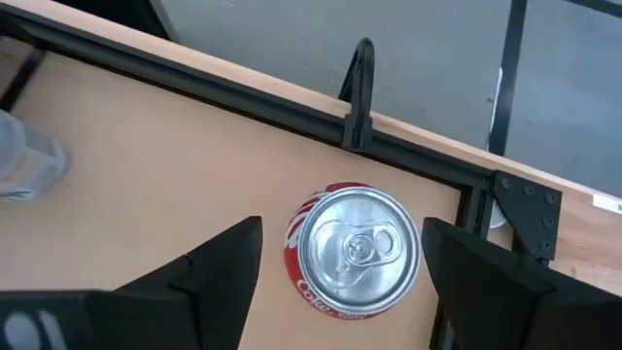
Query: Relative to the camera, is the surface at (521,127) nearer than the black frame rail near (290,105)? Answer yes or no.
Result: No.
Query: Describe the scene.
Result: A red and silver drink can stands upright on a tan surface, seen from above between two dark gripper fingers. A black frame with a looped bracket runs along the edge of the surface, with a grey floor beyond it. Part of a clear, translucent object shows at the left edge.
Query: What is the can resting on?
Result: A tan, flat surface.
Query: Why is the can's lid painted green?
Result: It isn't green; the lid is silver.
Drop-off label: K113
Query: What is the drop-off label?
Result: K113
